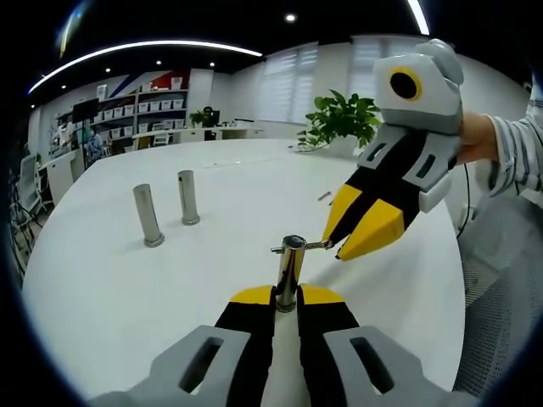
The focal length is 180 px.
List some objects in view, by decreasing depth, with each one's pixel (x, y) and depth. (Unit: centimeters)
- white storage bin: [178, 124], 379.6 cm
- white office chair: [163, 139], 335.6 cm
- white storage bin: [165, 105], 331.1 cm
- white storage bin: [176, 82], 321.6 cm
- white storage bin: [154, 106], 310.4 cm
- green potted plant: [340, 123], 76.1 cm

